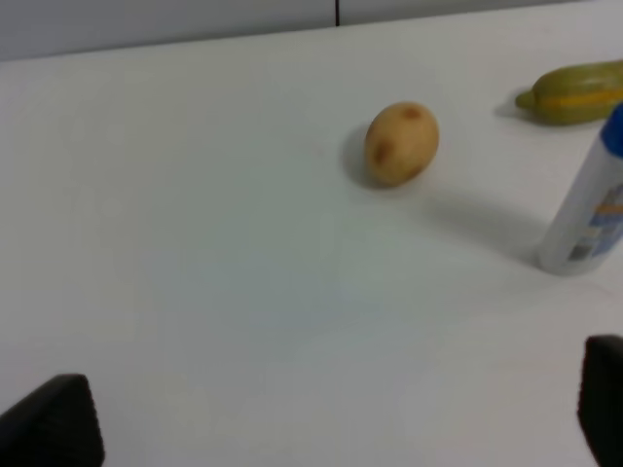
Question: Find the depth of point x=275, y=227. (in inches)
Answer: 19.0 inches.

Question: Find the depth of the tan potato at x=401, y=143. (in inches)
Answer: 17.8 inches.

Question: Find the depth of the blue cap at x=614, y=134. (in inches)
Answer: 12.1 inches.

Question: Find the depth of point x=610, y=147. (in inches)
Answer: 12.3 inches.

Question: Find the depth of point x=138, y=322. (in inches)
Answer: 17.6 inches.

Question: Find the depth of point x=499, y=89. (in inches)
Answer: 21.4 inches.

